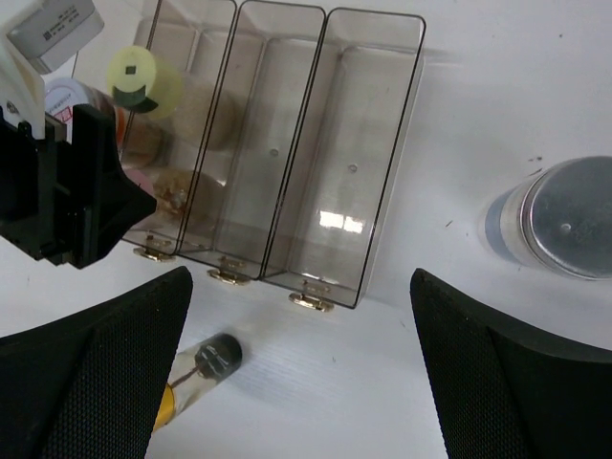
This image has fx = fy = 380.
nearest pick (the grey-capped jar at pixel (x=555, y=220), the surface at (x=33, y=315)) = grey-capped jar at pixel (x=555, y=220)
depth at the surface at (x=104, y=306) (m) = 0.10
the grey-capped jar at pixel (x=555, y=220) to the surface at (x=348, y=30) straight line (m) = 0.24
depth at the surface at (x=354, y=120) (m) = 0.35
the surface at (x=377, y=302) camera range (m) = 0.34
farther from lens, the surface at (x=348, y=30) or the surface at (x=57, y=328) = surface at (x=348, y=30)
